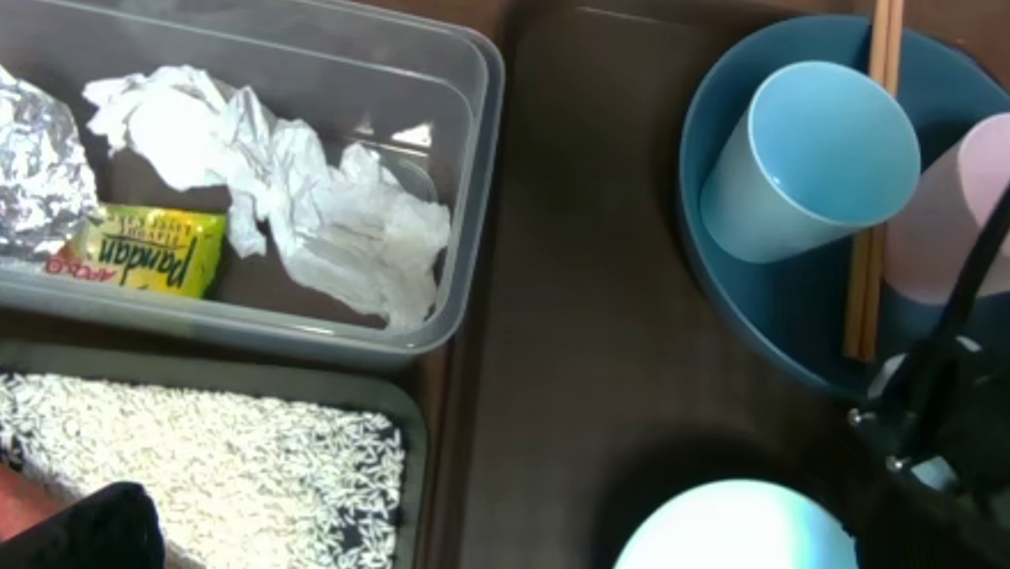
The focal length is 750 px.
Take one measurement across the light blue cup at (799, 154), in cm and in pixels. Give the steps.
Real size ≈ 7.4 cm
Edges: (769, 75), (833, 240)
Size in the image = √((833 - 769)² + (240 - 75)²) = 177 px
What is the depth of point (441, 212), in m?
0.305
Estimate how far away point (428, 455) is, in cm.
32.7
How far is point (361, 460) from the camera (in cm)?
32.6
